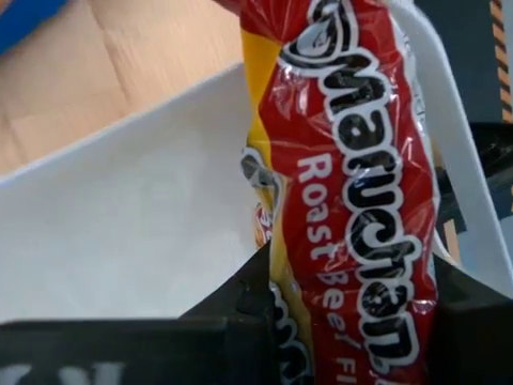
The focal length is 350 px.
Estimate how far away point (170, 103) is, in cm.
15.2
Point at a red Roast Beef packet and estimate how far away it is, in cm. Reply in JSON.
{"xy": [358, 160], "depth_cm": 6.2}
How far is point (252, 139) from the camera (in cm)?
6.9
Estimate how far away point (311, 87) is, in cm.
6.3
